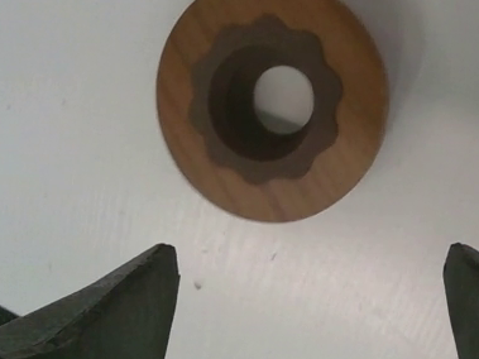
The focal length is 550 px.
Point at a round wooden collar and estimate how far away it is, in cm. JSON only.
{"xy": [266, 23], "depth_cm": 21.2}
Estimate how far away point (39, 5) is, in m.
0.276
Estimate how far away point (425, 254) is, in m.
0.238
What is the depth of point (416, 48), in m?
0.222
